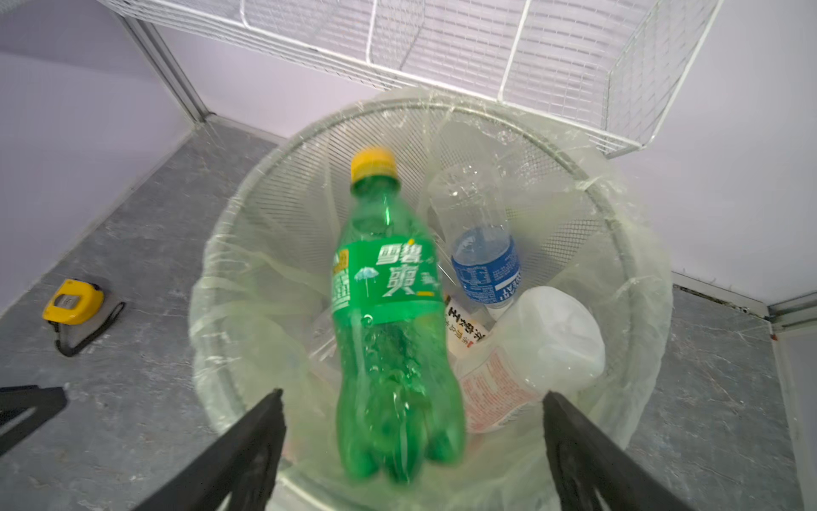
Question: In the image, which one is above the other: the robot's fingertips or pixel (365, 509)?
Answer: the robot's fingertips

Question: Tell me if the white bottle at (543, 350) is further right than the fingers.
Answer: yes

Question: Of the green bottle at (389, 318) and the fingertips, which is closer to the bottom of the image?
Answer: the fingertips

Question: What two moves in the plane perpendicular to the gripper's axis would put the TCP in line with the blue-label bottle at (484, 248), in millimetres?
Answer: 60 mm right, 27 mm down

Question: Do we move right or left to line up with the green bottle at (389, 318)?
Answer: left

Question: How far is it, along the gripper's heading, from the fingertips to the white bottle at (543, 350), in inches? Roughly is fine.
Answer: about 2 in

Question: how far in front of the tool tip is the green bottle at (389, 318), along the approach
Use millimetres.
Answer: about 47 mm

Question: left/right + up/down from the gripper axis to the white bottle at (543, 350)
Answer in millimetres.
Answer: 66 mm right, 28 mm down

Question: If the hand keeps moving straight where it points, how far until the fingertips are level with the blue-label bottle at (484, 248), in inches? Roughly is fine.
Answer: about 7 in

